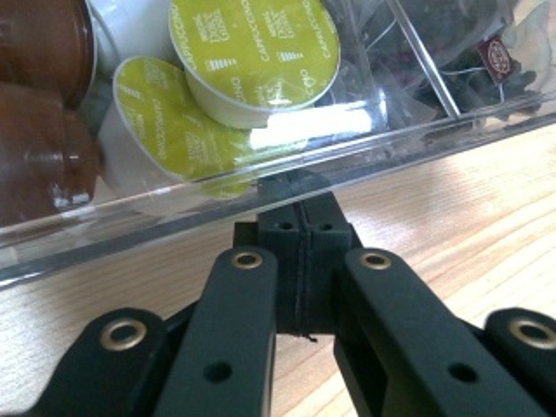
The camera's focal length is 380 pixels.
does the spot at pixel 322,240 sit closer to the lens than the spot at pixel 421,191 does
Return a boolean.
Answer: true
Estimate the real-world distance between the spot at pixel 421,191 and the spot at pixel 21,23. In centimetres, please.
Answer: About 20.9 centimetres apart.
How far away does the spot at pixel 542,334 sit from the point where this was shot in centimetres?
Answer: That's 6.2 centimetres.
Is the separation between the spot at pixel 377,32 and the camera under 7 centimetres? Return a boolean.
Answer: false
